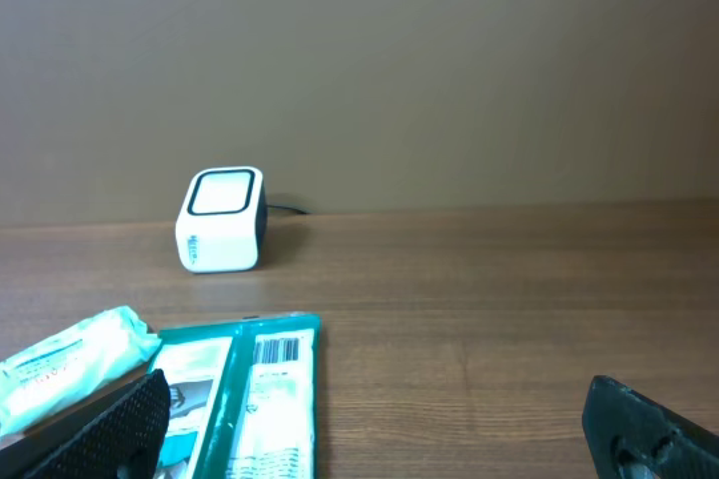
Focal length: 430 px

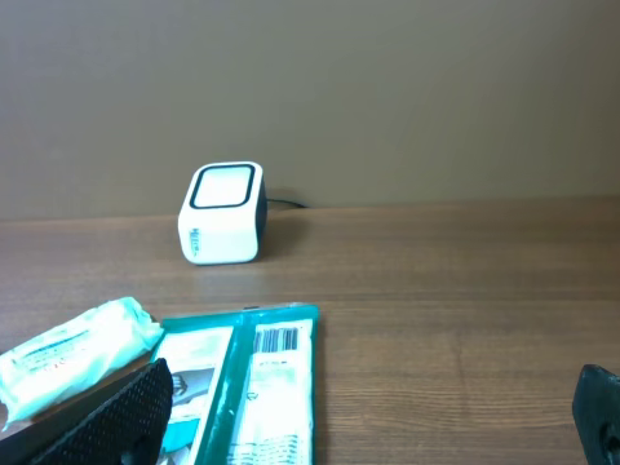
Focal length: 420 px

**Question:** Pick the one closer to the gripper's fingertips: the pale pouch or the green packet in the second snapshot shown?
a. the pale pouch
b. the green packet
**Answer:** b

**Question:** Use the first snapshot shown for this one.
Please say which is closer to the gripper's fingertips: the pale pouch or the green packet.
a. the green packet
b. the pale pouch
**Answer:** a

